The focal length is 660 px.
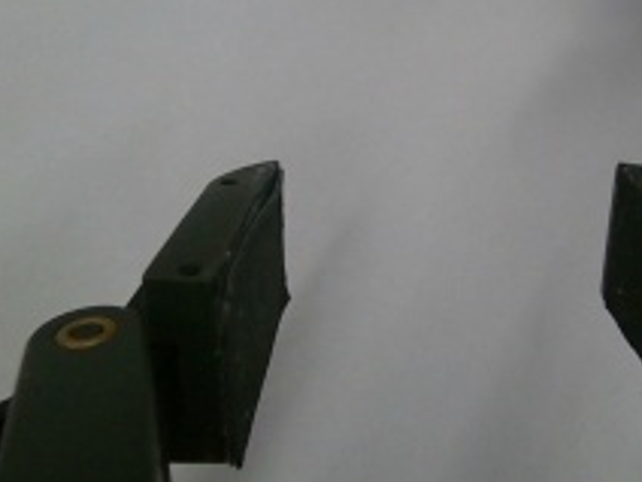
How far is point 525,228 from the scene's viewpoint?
177mm

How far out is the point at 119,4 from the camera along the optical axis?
0.567 feet

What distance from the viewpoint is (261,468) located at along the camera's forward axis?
148 millimetres

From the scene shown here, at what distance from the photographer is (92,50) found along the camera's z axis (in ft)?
0.551

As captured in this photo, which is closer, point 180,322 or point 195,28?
point 180,322

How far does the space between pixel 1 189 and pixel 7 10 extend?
4.7 centimetres

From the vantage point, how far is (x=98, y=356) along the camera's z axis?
0.225 feet

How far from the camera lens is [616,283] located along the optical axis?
0.343ft

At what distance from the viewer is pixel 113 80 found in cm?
16.7

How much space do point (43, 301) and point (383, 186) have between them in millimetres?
84

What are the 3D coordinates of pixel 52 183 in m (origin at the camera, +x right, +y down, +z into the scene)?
(-0.061, -0.014, 0.157)

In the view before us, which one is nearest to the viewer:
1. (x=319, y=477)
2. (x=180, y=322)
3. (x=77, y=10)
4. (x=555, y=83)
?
(x=180, y=322)

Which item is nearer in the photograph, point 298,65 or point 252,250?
point 252,250

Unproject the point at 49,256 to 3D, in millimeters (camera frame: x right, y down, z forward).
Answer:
(-60, 3, 152)

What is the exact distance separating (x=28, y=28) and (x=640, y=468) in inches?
7.46

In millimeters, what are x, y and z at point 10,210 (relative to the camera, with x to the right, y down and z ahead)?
(-69, -7, 153)

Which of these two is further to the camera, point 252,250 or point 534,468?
point 534,468

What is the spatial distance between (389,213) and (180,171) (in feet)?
0.175

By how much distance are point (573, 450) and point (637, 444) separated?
1.9 centimetres

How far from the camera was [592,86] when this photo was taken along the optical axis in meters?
0.196

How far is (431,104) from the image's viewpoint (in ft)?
0.599

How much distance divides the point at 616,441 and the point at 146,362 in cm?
14.0

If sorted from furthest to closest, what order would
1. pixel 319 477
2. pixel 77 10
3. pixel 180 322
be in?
1. pixel 77 10
2. pixel 319 477
3. pixel 180 322
